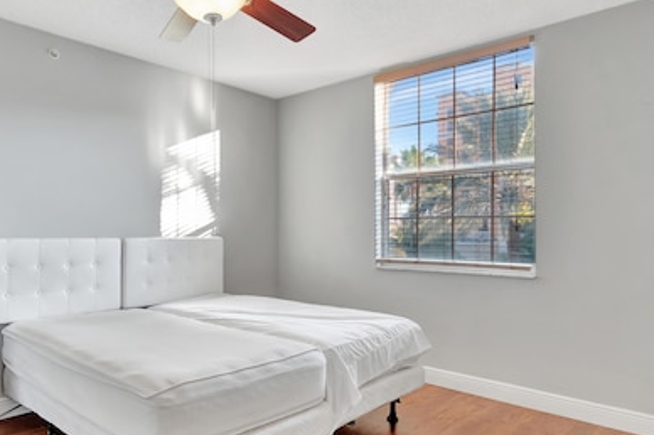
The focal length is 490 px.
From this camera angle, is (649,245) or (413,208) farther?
(413,208)

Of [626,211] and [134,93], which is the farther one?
[134,93]

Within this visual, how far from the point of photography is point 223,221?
4.35 m

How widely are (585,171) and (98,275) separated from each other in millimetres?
3243

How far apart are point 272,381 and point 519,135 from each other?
241cm

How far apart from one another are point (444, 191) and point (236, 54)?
1873 millimetres

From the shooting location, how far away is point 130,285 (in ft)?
11.2

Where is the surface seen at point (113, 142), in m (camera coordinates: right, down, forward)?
(-1.59, -0.55, 3.52)

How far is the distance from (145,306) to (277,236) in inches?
65.7

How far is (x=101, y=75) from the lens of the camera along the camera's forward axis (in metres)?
3.46

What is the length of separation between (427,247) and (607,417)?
5.13 ft

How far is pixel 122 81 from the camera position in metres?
3.58

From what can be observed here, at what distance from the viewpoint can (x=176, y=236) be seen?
3933mm

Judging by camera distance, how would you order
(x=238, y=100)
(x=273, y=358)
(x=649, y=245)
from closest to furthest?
(x=273, y=358) → (x=649, y=245) → (x=238, y=100)

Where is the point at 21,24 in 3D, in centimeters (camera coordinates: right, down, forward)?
(-197, -124, 302)

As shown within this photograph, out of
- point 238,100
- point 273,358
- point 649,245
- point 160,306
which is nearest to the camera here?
point 273,358

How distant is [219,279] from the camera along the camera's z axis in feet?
13.4

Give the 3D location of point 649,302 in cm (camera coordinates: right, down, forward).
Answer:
(183, 49, 293)

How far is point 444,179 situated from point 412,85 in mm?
816

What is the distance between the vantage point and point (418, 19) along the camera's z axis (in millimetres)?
3140

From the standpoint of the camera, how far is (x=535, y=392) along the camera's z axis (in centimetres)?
330

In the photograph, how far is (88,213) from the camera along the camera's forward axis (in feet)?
11.0

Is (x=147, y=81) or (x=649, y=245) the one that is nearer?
(x=649, y=245)
